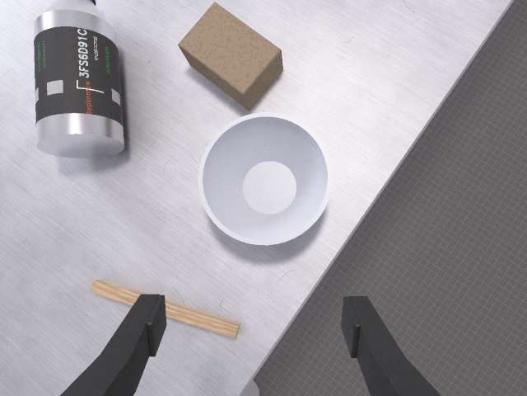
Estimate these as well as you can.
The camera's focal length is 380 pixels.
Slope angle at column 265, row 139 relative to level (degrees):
59
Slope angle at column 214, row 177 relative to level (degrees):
66
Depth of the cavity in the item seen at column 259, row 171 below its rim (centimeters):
4.2
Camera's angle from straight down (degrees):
10
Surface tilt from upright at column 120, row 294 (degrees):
90
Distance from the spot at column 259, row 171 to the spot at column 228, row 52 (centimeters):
9.2
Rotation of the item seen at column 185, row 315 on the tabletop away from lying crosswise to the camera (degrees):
16
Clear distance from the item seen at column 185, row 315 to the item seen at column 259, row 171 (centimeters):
6.6
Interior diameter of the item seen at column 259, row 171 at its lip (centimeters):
8.6
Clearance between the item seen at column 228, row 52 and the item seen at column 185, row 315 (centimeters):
16.3
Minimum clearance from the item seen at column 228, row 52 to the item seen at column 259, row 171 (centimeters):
2.1
